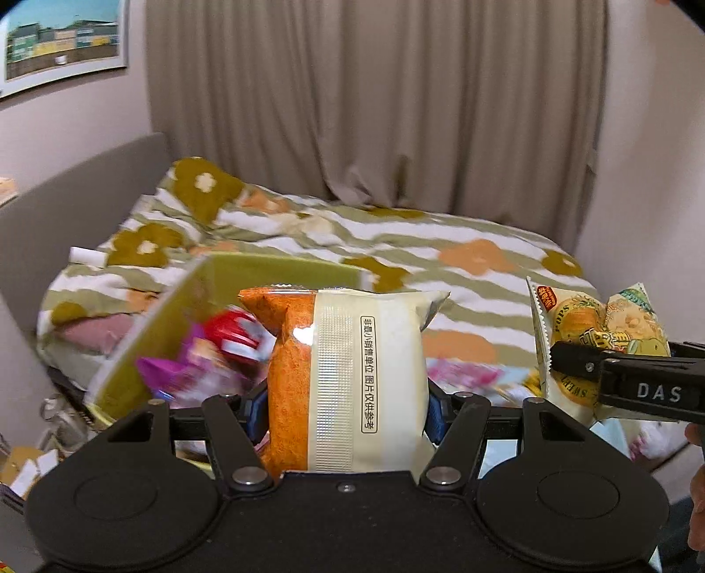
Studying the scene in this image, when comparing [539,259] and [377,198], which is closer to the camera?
[539,259]

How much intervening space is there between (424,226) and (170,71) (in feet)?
4.756

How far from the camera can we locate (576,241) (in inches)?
50.55

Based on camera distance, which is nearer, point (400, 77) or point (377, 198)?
point (400, 77)

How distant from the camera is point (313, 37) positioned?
101.2 cm

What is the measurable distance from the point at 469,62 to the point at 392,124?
18.20 inches

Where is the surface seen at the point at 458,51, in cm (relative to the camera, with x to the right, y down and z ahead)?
(45.0, -103.2, 97.7)

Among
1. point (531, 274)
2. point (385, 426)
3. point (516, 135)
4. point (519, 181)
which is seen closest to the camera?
point (385, 426)

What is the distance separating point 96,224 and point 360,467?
4.590ft

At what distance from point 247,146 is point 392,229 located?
850 millimetres

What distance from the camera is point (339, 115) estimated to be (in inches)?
46.44

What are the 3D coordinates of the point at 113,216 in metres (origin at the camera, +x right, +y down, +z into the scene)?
(-0.978, -0.374, 1.082)

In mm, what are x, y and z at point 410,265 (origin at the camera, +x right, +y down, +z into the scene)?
(199, -128, 1016)

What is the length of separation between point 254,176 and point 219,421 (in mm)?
1639

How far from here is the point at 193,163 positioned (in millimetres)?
1118

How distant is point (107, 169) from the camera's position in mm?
1014

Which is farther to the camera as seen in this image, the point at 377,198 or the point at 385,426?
the point at 377,198

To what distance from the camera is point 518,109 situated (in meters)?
1.064

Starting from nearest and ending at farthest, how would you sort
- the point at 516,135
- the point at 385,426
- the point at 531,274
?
the point at 385,426, the point at 531,274, the point at 516,135

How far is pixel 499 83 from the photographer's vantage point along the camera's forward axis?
103.6 cm

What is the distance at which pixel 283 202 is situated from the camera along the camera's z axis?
1333 mm

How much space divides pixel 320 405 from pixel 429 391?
4.0 centimetres

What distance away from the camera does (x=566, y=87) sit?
0.925 metres
